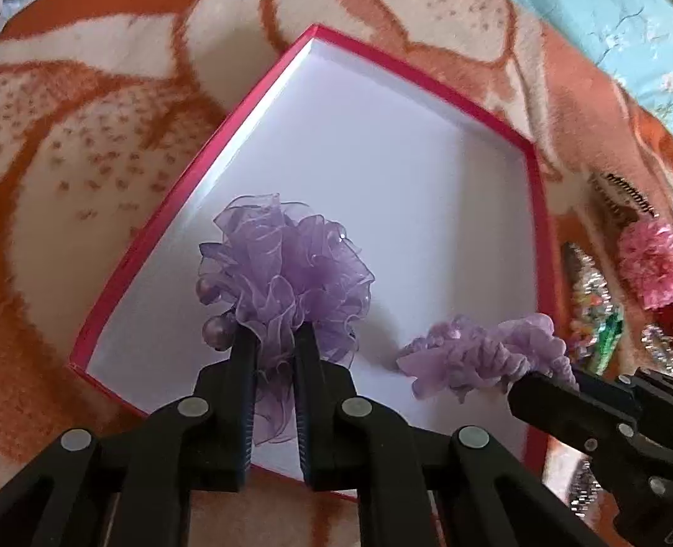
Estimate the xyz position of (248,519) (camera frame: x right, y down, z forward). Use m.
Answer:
(-0.029, 0.096, 0.124)

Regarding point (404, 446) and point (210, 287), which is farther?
point (210, 287)

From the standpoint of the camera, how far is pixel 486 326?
0.692 feet

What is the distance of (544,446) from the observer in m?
0.161

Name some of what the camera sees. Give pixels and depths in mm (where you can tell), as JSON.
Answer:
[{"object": "box", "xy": [422, 88], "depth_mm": 277}, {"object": "pink pompom flower", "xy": [652, 262]}, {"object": "purple organza flower tie", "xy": [285, 262]}]

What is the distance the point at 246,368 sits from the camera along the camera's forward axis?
0.312 feet

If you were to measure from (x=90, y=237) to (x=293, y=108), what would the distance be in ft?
0.495

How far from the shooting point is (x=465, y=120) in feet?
0.947

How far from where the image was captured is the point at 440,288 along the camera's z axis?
0.691 ft

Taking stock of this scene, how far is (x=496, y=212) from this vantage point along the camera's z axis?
26.3 centimetres

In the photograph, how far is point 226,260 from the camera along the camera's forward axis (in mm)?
115

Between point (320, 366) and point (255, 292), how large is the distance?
3.4cm

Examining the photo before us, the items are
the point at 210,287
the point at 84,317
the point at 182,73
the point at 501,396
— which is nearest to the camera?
the point at 210,287

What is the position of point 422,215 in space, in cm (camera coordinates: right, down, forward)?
(5.4, -3.5, 23.2)

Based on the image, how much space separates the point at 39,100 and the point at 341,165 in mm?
196

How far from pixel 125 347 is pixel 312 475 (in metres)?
0.096

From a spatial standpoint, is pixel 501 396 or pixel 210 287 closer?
pixel 210 287

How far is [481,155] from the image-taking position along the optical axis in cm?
28.7
